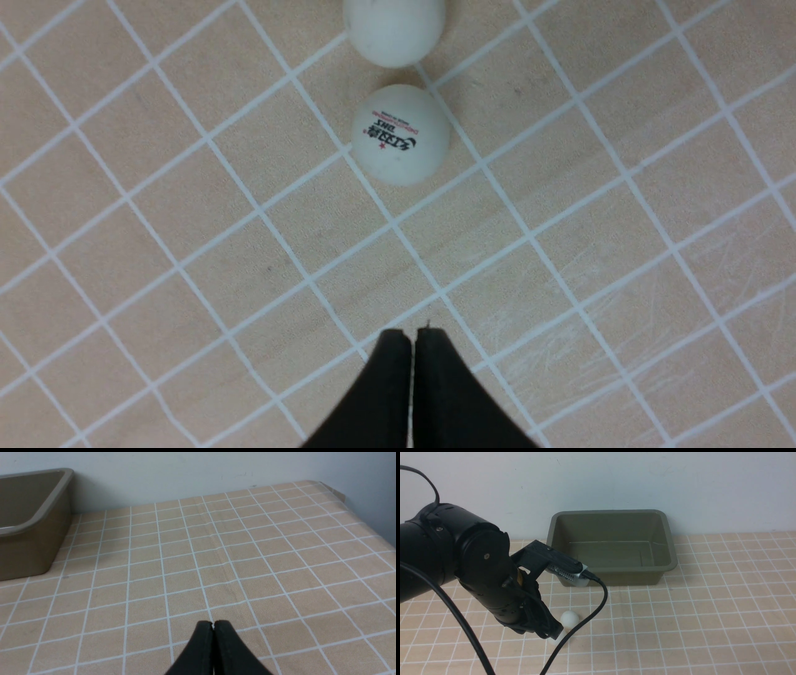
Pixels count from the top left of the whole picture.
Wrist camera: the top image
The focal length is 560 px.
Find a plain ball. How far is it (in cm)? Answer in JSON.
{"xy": [394, 28], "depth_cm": 20.2}
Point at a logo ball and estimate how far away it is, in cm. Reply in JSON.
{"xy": [399, 135], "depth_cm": 20.6}
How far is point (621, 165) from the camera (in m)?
0.24
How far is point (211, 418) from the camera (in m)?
0.27
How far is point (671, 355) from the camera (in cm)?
25.3
